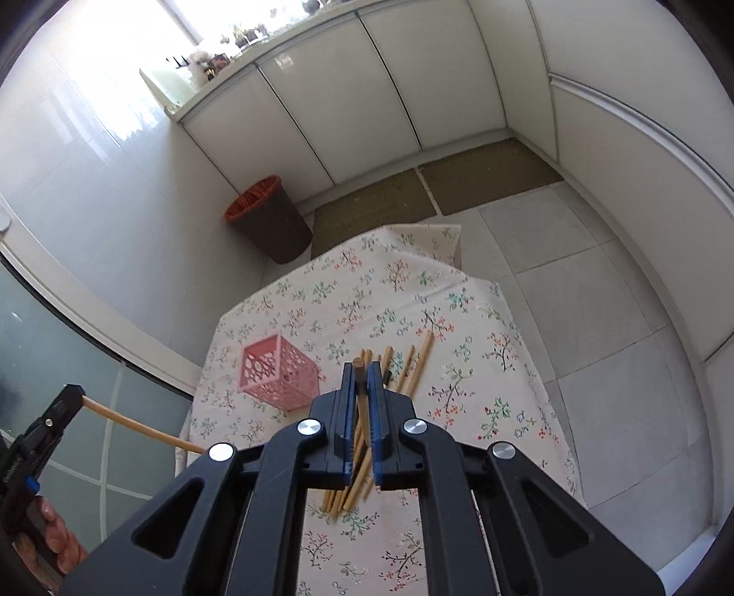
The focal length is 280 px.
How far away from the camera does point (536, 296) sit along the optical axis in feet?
1.939

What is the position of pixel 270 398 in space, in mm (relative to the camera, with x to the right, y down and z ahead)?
(-126, 131, 361)

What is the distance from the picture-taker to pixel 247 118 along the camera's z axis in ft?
2.782

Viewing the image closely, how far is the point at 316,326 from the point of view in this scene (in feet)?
1.569

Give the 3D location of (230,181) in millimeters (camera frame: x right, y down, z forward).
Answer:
(-574, -534, 1062)

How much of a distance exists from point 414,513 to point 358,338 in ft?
0.867

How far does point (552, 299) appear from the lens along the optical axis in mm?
567

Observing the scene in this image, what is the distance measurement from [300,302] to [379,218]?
0.608 m

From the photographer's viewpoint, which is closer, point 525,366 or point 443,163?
point 525,366

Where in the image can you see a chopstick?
(360, 415)

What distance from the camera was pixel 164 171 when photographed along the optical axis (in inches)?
28.25

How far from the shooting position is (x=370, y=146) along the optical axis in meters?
1.008

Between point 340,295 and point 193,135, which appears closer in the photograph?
point 340,295

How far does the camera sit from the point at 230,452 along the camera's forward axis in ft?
0.208

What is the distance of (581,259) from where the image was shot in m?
0.573

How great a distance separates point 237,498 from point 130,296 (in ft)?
2.474

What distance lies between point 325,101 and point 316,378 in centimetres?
95.4

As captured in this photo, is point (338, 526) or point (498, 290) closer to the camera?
point (338, 526)
